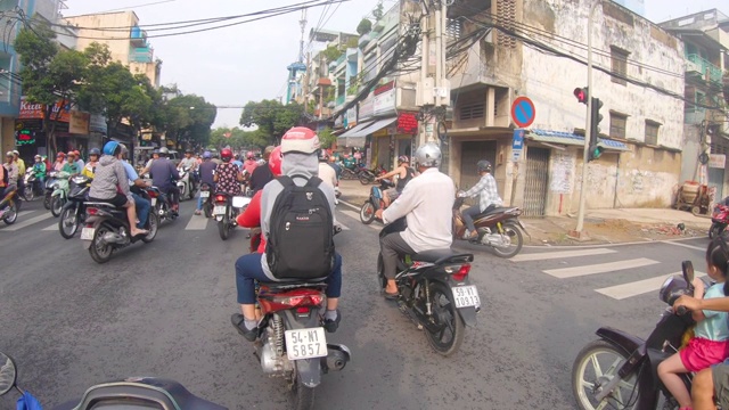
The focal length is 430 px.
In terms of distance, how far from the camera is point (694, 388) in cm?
201

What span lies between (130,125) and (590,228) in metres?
30.2

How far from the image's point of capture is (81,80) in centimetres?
1873

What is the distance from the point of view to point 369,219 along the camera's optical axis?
31.9ft

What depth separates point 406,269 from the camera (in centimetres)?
404

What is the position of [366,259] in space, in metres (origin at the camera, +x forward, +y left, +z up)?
(6.53, -0.03, -0.81)

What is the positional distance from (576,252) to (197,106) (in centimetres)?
4318

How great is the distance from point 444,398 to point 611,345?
1060mm

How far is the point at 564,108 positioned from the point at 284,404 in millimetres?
13931

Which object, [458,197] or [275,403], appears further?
[458,197]

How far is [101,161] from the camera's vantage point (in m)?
5.76

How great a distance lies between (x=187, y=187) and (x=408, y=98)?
926 centimetres

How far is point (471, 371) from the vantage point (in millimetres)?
3211

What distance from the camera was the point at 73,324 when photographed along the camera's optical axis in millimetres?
3736

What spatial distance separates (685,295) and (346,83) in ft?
96.5

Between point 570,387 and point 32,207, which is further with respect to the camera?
point 32,207

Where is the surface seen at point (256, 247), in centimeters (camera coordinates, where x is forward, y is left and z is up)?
(399, 99, -39)

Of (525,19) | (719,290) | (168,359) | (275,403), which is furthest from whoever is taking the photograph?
(525,19)

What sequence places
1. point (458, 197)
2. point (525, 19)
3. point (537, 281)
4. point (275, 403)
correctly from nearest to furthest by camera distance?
point (275, 403) → point (537, 281) → point (458, 197) → point (525, 19)

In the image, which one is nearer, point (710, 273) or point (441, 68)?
point (710, 273)

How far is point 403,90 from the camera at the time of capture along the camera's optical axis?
57.5 feet

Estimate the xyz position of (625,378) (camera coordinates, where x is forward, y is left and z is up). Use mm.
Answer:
(2414, -1455, -967)

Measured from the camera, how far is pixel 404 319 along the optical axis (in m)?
4.22
